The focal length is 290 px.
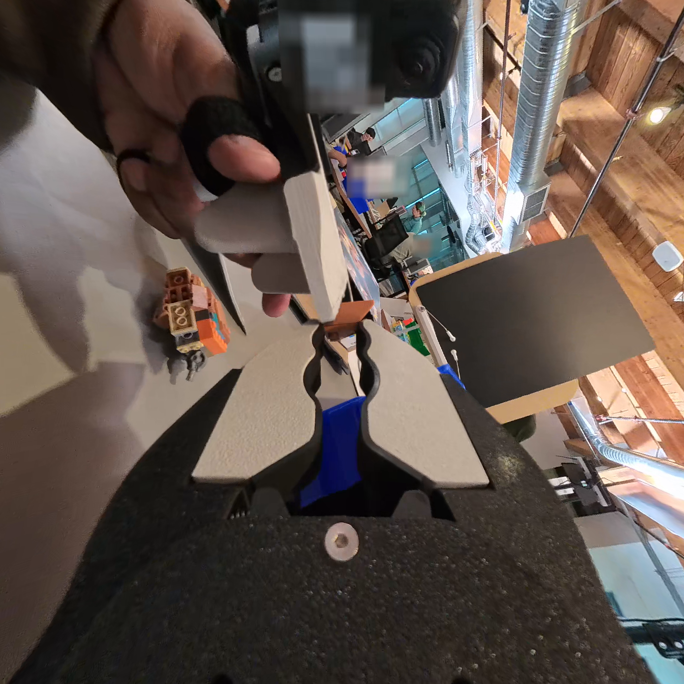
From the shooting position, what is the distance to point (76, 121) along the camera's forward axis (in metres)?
0.157

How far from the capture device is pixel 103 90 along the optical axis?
0.142 meters

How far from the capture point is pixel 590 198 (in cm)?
299.1

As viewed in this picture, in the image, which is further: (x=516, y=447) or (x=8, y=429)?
(x=8, y=429)

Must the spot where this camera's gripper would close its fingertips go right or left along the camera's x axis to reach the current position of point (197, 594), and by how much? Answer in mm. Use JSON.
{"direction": "left", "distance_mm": 21}

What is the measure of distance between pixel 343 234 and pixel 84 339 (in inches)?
19.69

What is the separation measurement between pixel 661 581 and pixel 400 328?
22.334ft

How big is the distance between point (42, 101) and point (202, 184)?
20.2 centimetres

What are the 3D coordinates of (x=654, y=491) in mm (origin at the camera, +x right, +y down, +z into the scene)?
(4571, 2183, 4192)

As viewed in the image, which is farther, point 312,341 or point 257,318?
point 257,318

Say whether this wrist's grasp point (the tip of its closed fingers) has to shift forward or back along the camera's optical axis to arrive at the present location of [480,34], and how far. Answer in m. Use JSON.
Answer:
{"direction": "forward", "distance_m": 3.888}

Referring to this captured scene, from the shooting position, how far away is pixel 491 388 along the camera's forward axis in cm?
56.5

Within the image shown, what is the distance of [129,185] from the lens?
0.150 m

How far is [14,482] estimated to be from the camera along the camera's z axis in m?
0.126

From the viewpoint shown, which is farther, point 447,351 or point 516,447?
point 447,351

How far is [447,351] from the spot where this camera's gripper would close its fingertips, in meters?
0.501

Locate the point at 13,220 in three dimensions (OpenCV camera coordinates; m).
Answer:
(-0.187, -0.069, 0.163)

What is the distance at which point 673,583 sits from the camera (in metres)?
4.475

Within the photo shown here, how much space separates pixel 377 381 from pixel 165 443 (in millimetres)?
60

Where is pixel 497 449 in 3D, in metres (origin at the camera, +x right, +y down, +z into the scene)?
(0.038, 0.027, 0.071)

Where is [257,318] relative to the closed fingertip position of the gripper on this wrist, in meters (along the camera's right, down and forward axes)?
(-0.100, -0.019, 0.195)

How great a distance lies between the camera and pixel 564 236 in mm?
4842

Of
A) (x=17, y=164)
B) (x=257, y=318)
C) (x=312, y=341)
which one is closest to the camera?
(x=312, y=341)

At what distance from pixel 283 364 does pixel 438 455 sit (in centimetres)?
5.5

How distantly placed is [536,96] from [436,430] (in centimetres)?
400.0

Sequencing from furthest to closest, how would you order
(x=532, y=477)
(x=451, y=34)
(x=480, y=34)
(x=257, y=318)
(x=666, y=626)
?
(x=480, y=34), (x=666, y=626), (x=257, y=318), (x=451, y=34), (x=532, y=477)

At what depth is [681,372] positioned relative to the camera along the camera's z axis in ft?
10.841
